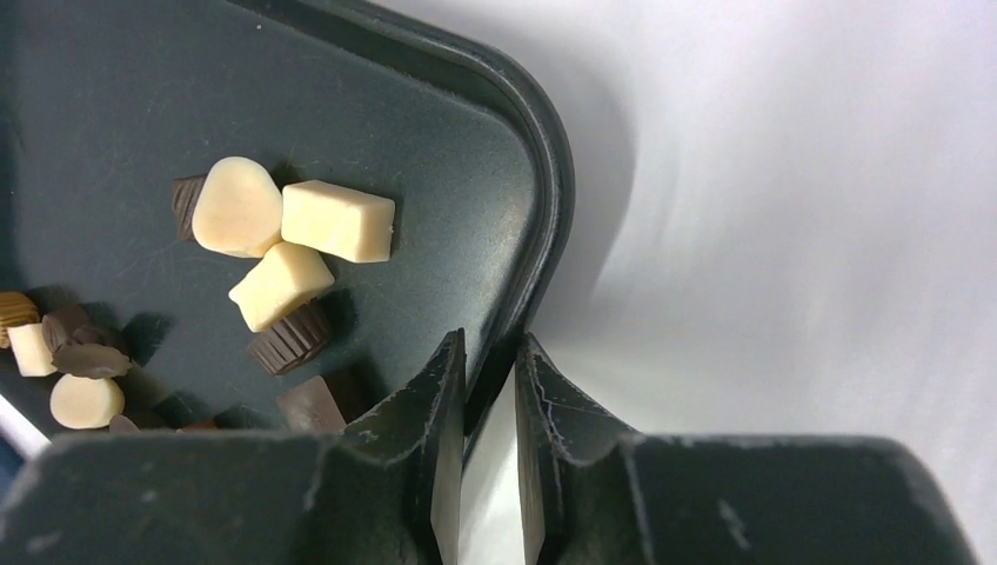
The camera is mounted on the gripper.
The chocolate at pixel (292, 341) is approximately 0.017 metres in width.
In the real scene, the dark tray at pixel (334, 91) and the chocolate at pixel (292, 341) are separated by 0.086 metres, point to point.
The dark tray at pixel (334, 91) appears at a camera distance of 0.169 metres.
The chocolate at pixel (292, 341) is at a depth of 0.177 metres.
